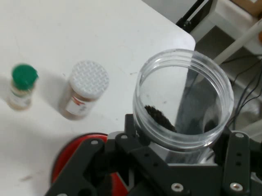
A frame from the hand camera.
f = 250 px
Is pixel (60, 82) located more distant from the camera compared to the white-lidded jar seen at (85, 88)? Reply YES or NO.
YES
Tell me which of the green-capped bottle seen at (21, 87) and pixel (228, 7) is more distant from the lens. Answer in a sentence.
In this photo, of the green-capped bottle seen at (21, 87) and pixel (228, 7), the more distant one is pixel (228, 7).
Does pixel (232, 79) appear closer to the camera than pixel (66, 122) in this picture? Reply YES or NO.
NO
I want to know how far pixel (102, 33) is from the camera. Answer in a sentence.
From where the picture was taken, pixel (102, 33) is about 0.614 m away.
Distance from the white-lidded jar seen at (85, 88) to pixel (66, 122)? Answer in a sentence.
The estimated distance from the white-lidded jar seen at (85, 88) to pixel (66, 122) is 0.117 m.
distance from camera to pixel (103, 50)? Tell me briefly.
The depth of pixel (103, 50) is 0.593 m.
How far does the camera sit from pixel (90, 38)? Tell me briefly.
The picture puts pixel (90, 38) at a depth of 0.591 m.
